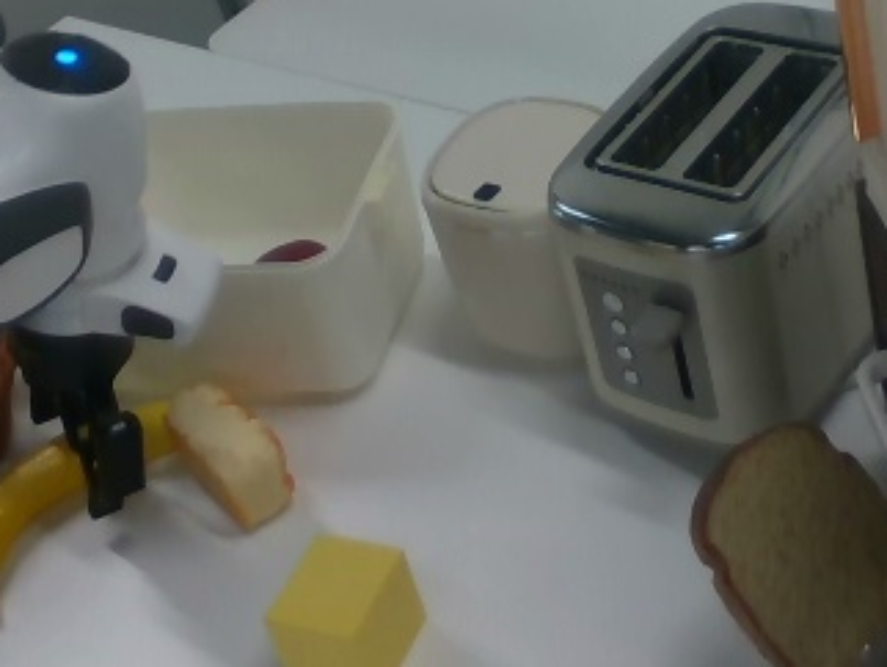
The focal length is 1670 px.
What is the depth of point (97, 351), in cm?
102.6
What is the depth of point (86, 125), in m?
0.909
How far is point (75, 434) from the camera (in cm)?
106.5
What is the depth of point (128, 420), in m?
1.040
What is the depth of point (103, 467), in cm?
104.2
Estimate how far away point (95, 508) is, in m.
1.094
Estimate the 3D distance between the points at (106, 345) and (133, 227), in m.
0.088
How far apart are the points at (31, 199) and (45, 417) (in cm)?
32.0
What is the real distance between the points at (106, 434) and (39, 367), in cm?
5.8
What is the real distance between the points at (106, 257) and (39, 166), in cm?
9.8
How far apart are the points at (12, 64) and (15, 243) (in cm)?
10.0
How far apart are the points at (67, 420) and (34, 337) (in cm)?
7.9
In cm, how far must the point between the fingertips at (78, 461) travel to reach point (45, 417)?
4.4
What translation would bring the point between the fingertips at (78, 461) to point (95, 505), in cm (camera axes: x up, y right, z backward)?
-1.9, 2.2, 4.4
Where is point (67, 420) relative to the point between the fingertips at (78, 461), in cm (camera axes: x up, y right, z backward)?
4.2, 1.1, 7.4
